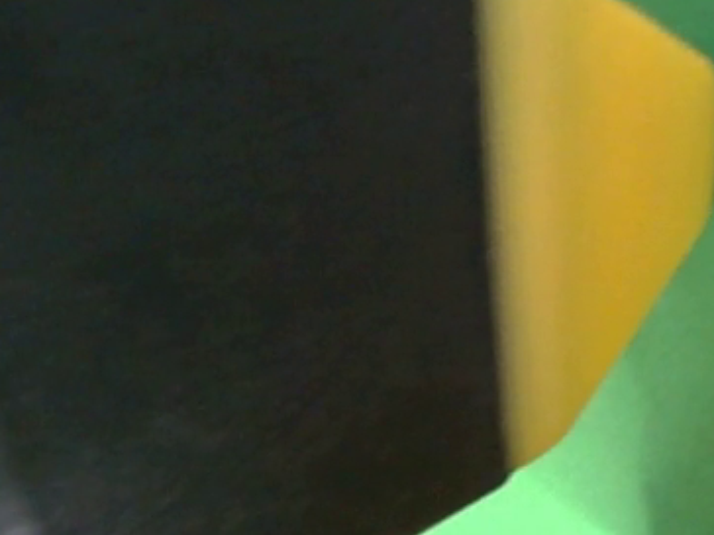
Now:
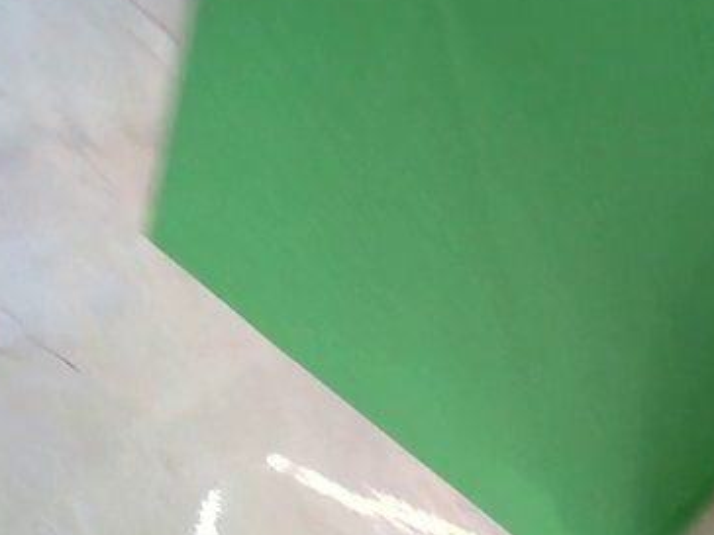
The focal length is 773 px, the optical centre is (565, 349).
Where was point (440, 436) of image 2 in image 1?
out of view
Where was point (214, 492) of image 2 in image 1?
out of view
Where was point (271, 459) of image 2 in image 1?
out of view
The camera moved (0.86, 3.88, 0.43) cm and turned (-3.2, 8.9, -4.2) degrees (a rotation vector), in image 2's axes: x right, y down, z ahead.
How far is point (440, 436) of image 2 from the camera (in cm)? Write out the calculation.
Same point in image 1: out of view, so can't triangulate
Estimated depth ≈ 11.7 cm
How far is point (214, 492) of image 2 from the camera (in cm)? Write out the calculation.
Same point in image 1: out of view, so can't triangulate
Estimated depth ≈ 14.7 cm
